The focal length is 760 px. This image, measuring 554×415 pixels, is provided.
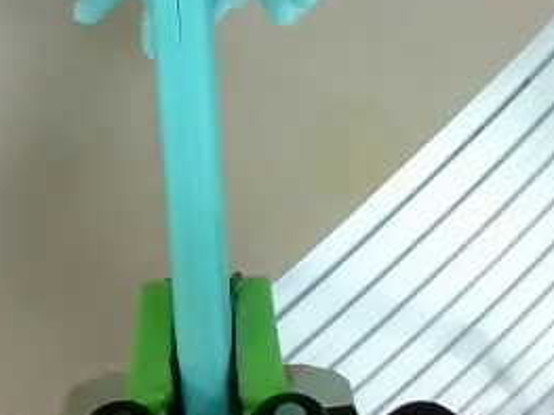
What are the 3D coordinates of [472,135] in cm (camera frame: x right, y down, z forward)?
(13.1, -4.5, 49.7)

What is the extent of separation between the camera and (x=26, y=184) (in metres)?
0.274

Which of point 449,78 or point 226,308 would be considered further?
point 449,78

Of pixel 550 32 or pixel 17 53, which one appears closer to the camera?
pixel 17 53

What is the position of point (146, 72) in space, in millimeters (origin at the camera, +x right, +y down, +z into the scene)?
(-47, -49, 273)

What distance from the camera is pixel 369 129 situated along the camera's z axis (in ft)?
1.012

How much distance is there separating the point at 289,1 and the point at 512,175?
16.57 inches

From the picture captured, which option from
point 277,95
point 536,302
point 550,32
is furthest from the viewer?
point 536,302

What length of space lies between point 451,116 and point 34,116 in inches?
6.69

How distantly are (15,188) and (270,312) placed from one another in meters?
0.168

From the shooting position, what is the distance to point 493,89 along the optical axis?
49.1cm

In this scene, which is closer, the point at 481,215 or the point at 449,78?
the point at 449,78

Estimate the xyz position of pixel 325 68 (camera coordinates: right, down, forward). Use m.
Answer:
(0.019, -0.053, 0.294)

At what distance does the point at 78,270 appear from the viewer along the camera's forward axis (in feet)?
0.959

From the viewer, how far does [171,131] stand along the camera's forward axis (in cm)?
12.1

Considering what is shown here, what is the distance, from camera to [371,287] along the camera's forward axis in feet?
1.676

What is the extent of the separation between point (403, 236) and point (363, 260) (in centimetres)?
3.1

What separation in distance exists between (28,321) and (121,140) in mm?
84

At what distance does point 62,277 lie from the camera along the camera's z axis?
0.955 ft

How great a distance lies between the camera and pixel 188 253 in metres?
0.123

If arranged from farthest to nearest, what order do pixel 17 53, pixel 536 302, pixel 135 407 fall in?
pixel 536 302 → pixel 17 53 → pixel 135 407

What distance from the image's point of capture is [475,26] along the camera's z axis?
30.7 centimetres

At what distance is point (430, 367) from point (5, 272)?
35.8cm
